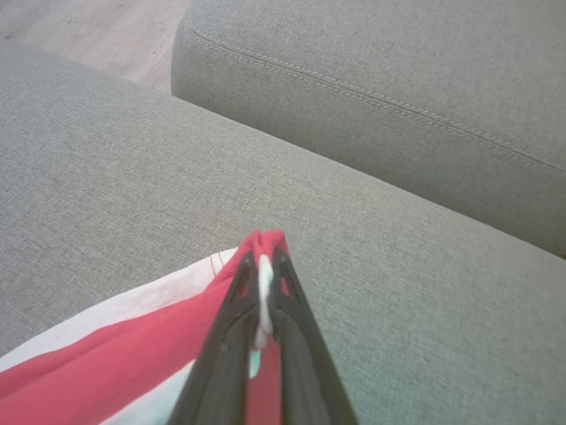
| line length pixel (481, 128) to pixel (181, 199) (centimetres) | 28.5 |
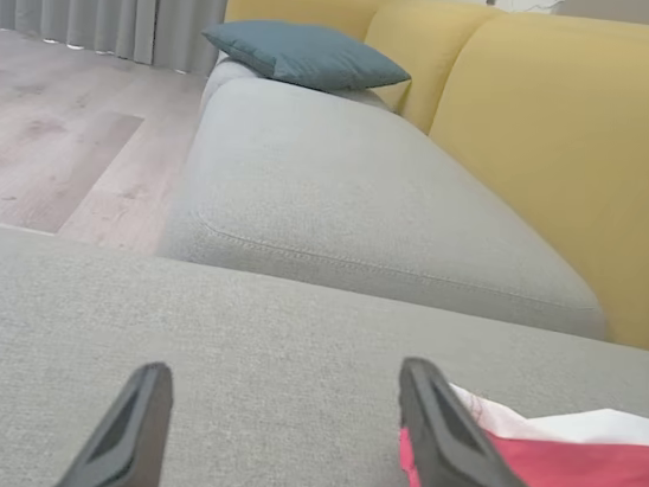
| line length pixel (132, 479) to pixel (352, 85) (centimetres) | 178.7 |
